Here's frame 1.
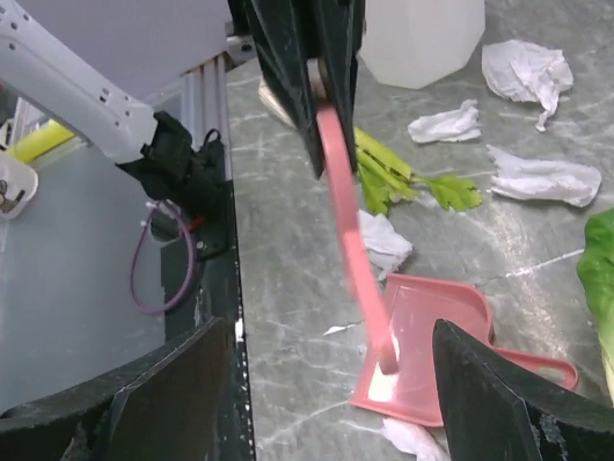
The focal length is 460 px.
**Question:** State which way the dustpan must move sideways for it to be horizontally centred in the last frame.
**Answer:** left

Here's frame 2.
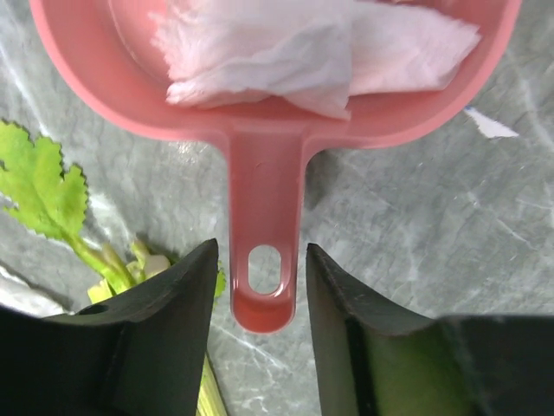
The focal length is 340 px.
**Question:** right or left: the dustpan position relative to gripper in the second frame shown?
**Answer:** left

